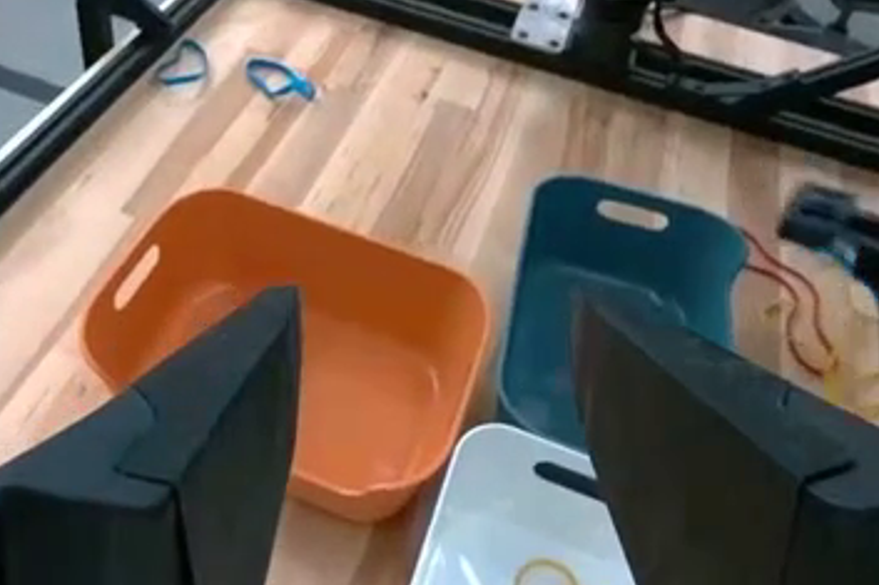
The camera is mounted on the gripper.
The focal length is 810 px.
tool-frame planar TCP move to the white basket at <511, 521>	Right by 6.7 cm; down by 27.3 cm
remaining end effector advance to the white basket at <511, 521>	26.0 cm
tool tip to the orange basket at <392, 309> along axis	36.0 cm
